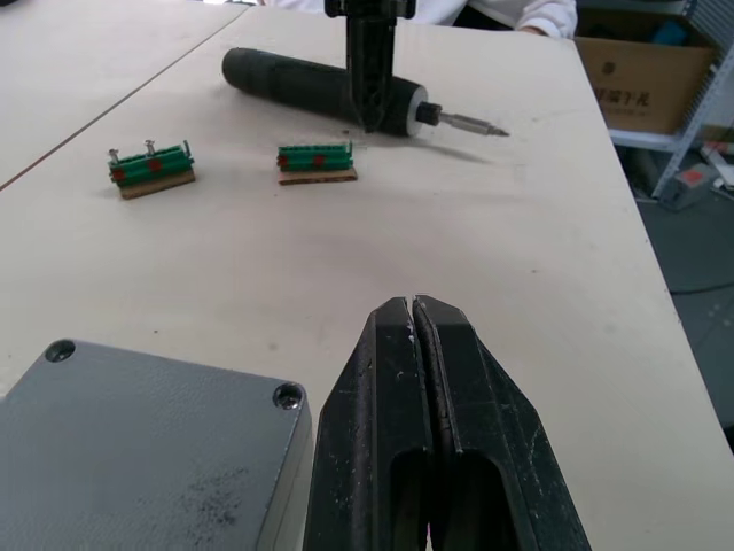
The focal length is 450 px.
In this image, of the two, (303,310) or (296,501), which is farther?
(303,310)

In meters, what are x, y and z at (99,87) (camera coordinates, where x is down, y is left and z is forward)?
(-0.152, 0.218, 0.366)

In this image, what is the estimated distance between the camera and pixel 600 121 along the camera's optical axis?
37.0 cm

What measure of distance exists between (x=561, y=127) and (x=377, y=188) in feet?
0.58

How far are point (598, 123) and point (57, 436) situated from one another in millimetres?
404

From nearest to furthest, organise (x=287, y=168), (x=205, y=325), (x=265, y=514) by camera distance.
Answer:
(x=265, y=514) < (x=205, y=325) < (x=287, y=168)

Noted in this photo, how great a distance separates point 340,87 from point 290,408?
0.834 feet

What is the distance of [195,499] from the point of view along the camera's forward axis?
101mm

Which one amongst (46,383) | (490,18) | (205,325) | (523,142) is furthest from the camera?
(490,18)

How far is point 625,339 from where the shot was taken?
0.21 m

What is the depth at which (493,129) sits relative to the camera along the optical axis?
32.8 centimetres

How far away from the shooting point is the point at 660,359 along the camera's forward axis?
201 millimetres

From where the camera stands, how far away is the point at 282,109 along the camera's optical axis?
0.35 m

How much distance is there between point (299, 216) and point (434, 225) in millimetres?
78

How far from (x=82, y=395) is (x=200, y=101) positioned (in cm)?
29.5

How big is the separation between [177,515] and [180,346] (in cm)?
10.3

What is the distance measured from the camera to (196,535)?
96 mm

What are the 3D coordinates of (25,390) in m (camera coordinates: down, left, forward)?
(0.031, 0.091, 0.119)

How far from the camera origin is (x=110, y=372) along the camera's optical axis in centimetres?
12.4

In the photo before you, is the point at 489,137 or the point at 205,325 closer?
the point at 205,325

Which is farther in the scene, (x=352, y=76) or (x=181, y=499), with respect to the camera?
(x=352, y=76)

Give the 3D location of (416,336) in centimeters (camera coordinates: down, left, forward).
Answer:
(1.1, -0.9, 8.1)

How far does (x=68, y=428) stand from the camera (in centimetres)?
11.2
